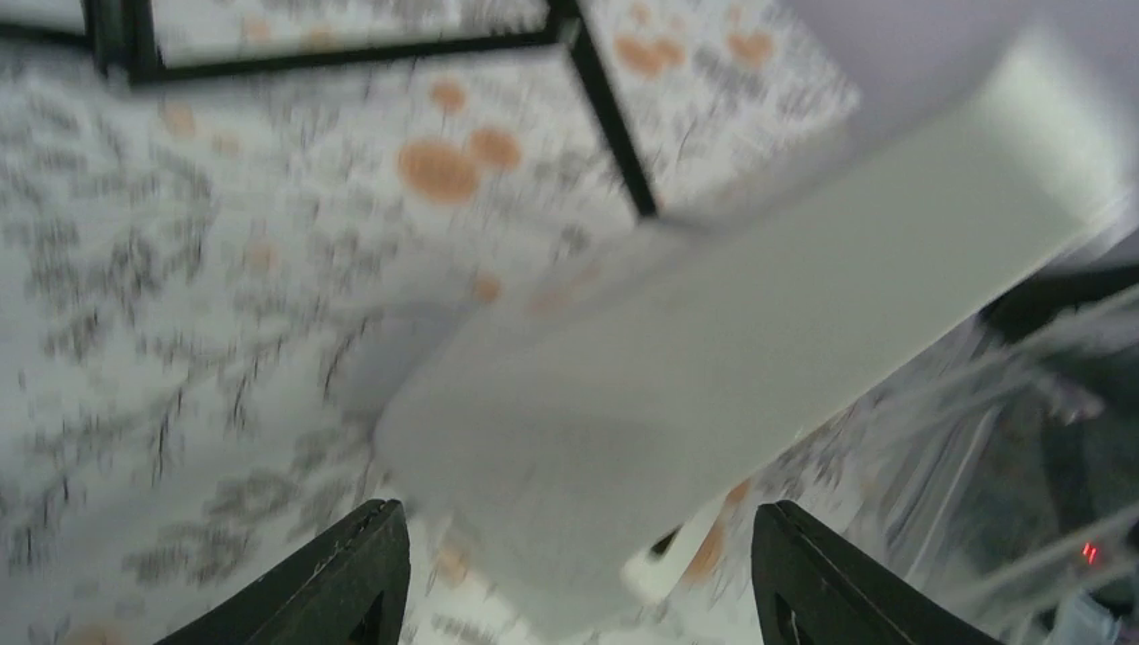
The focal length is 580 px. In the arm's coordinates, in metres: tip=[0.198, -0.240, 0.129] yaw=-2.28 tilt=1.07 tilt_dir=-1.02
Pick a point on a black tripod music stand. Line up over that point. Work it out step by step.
Black tripod music stand: pixel (116, 39)
Going straight down, the gripper lands at: (400, 604)
Error right in the picture ≈ -0.128 m
Error up in the picture ≈ 0.157 m
Picture right, in the arm's axes = (cos(yaw), sin(yaw)) = (cos(-2.28), sin(-2.28)) = (-0.651, -0.759)
Picture up, in the arm's axes = (-sin(yaw), cos(yaw)) = (0.759, -0.651)
Move = error right × picture right + error up × picture up = -0.128 × (-0.651, -0.759) + 0.157 × (0.759, -0.651) = (0.202, -0.005) m
New position = tip + move = (0.198, -0.240) + (0.202, -0.005) = (0.400, -0.245) m
Distance to move = √(0.202² + (-0.005)²) = 0.202 m
Lined up to begin with (within 0.02 m)? 0.202 ≥ 0.02, so no
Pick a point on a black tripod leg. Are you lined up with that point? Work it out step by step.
Black tripod leg: pixel (579, 46)
Going straight down, the gripper lands at: (400, 604)
Error right in the picture ≈ 0.009 m
Error up in the picture ≈ 0.161 m
Picture right, in the arm's axes = (cos(yaw), sin(yaw)) = (cos(-2.28), sin(-2.28)) = (-0.651, -0.759)
Picture up, in the arm's axes = (-sin(yaw), cos(yaw)) = (0.759, -0.651)
Move = error right × picture right + error up × picture up = 0.009 × (-0.651, -0.759) + 0.161 × (0.759, -0.651) = (0.116, -0.112) m
New position = tip + move = (0.198, -0.240) + (0.116, -0.112) = (0.314, -0.352) m
Distance to move = √(0.116² + (-0.112)²) = 0.161 m
Lined up (within 0.02 m)? 0.161 ≥ 0.02, so no
